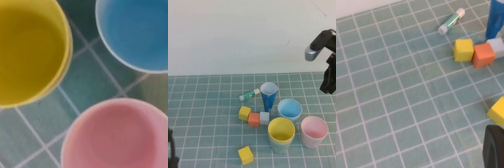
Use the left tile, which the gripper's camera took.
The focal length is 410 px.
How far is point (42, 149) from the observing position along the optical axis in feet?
1.075

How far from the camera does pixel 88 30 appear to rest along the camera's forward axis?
324 mm

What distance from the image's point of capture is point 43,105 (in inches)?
12.87

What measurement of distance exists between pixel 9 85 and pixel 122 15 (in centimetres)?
10.3

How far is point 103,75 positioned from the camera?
0.324 m

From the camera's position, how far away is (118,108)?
310 mm

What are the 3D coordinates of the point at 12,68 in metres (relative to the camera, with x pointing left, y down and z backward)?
(0.055, -0.012, -0.318)

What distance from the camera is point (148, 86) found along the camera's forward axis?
322 mm

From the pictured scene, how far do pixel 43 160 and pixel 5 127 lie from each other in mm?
40

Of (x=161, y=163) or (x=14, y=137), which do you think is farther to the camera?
(x=14, y=137)

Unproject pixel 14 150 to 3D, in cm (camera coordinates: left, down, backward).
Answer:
(5.6, 5.4, -32.9)

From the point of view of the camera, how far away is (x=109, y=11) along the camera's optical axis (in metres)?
0.303

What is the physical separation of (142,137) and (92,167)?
4.6 centimetres

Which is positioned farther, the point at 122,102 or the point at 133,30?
the point at 133,30

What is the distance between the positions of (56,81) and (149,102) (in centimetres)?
9.5

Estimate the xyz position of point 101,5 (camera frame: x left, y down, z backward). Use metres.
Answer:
(-0.011, -0.053, -0.280)

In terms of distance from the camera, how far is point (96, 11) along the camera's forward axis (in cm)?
26.7

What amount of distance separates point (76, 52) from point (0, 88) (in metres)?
0.073

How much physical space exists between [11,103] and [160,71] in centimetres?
10.3

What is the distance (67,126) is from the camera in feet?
1.071
